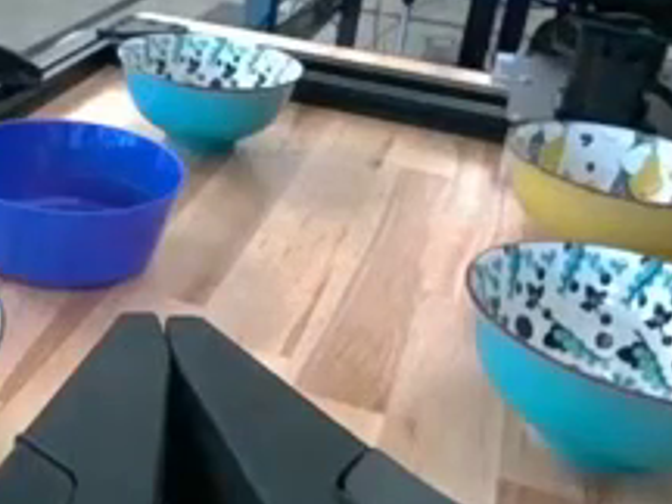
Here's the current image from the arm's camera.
Let me know the depth of pixel column 144, row 175.
A: 52 centimeters B: 30 centimeters C: 10 centimeters D: 18 centimeters
A
Which sits further from the lens, pixel column 29, row 1 or pixel column 505, row 213?
A: pixel column 505, row 213 B: pixel column 29, row 1
B
Check if pixel column 256, row 113 is closer to camera than pixel column 651, row 434.
A: No B: Yes
A
What is the Euclidean distance between pixel column 505, row 213 and pixel column 29, row 1?
A: 123 centimeters B: 392 centimeters C: 220 centimeters
B
